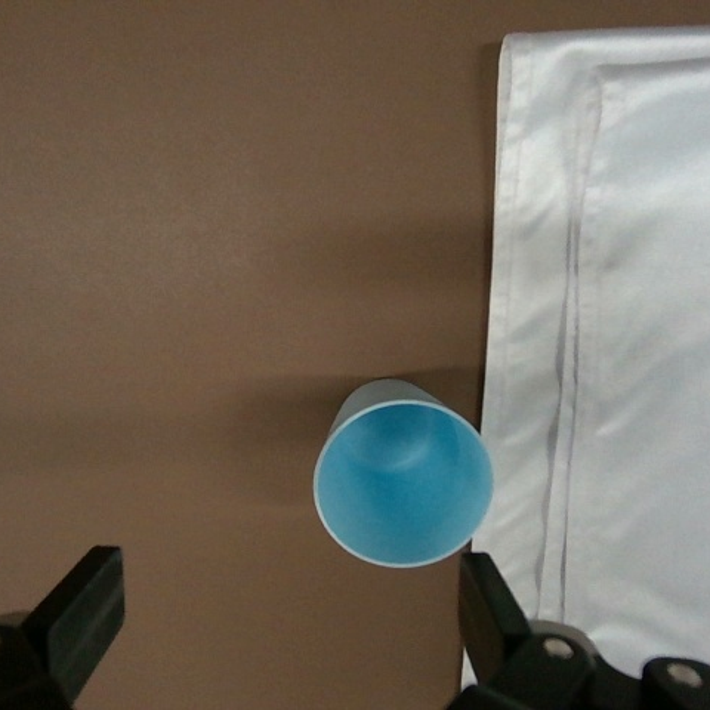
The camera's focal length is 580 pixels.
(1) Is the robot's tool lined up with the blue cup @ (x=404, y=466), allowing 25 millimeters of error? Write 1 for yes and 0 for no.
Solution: 0
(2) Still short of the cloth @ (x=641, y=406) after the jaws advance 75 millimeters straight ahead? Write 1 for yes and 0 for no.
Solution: 1
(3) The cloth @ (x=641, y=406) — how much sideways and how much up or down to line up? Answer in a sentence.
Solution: Move 184 millimeters to the right and 24 millimeters up.
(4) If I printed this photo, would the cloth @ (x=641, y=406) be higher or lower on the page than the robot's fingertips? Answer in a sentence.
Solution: In the photo, the cloth @ (x=641, y=406) appears higher than the robot's fingertips.
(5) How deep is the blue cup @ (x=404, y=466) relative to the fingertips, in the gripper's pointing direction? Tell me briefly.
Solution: Looks like 159 millimeters.
